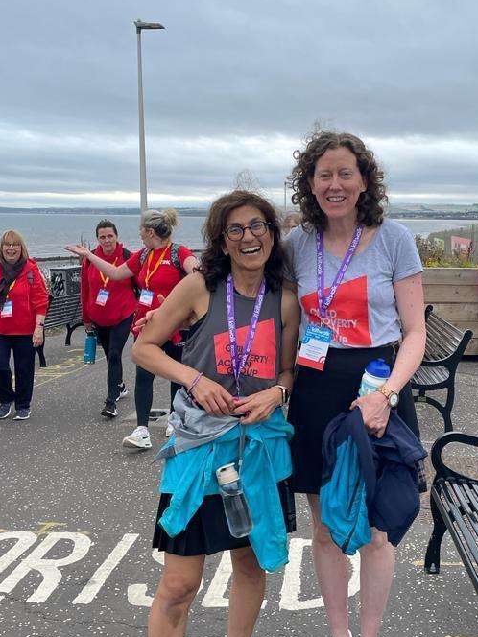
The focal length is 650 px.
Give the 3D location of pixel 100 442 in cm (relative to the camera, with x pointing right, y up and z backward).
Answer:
(-109, -98, -522)

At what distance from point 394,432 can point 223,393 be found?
0.62 m

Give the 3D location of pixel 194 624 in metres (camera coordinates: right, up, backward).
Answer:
(-0.19, -1.32, -2.82)

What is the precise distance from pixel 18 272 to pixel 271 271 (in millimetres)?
4132

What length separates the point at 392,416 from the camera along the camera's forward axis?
2.23 m

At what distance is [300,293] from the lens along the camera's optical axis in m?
2.29

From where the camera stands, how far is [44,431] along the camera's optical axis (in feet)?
18.3

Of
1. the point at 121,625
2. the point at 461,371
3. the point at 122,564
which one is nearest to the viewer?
the point at 121,625

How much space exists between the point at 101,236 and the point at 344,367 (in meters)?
4.33

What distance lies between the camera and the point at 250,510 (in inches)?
83.9

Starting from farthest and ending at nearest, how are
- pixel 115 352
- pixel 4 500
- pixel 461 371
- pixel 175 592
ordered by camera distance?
pixel 461 371, pixel 115 352, pixel 4 500, pixel 175 592

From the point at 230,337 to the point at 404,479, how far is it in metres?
0.77

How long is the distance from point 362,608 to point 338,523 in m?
0.43

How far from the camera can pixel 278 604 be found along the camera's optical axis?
9.65 ft

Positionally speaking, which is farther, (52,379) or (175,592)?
(52,379)

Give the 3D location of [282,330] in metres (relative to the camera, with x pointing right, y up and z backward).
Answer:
(0.15, -0.04, -2.27)

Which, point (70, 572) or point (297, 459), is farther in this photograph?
point (70, 572)

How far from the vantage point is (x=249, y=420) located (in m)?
2.10

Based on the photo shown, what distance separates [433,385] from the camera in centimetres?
492

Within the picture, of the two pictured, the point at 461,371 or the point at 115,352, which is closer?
the point at 115,352

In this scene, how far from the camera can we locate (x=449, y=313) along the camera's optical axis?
7.87 meters

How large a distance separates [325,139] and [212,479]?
3.99 ft

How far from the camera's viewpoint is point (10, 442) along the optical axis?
17.3ft
